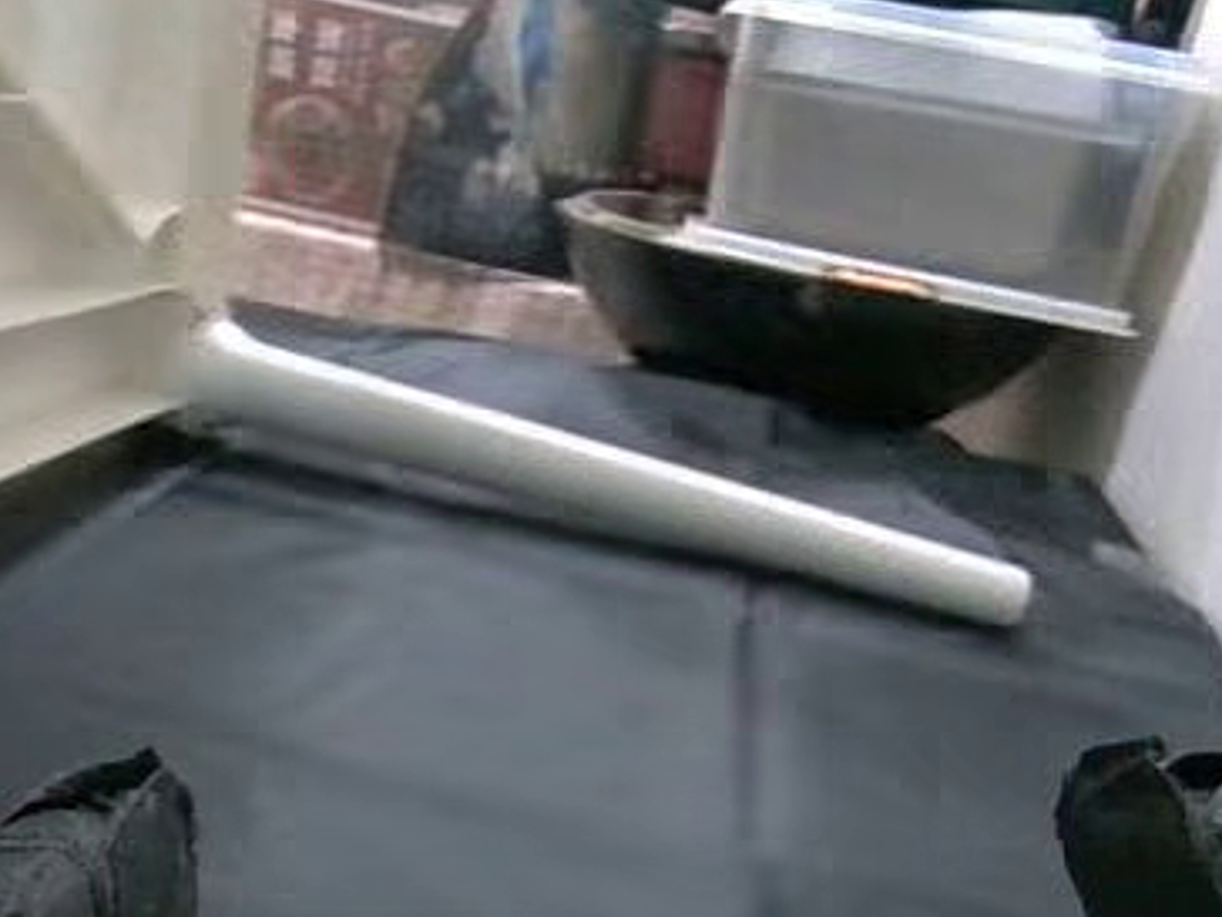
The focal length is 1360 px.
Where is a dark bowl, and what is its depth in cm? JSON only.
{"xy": [857, 377], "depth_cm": 88.3}
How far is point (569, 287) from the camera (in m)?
1.06
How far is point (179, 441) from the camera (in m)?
0.64
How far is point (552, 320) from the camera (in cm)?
104.2
